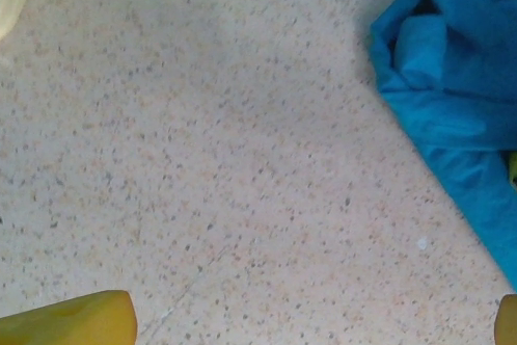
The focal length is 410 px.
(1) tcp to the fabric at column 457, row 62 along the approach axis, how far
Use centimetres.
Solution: 24.9 centimetres.
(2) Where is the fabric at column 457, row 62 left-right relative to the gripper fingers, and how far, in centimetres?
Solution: 11.0 centimetres to the right.
